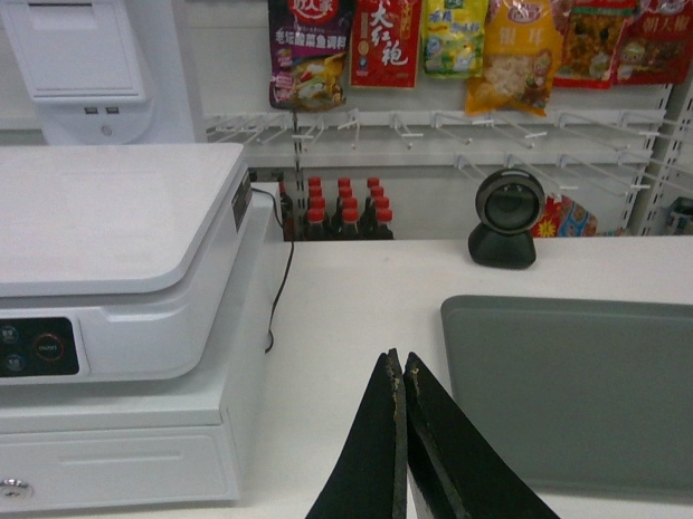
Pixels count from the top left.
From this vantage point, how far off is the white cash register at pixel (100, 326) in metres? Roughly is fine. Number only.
0.26
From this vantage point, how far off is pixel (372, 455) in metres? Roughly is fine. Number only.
0.07
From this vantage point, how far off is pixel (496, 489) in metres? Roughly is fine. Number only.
0.06
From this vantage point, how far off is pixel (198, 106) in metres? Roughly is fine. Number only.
0.59
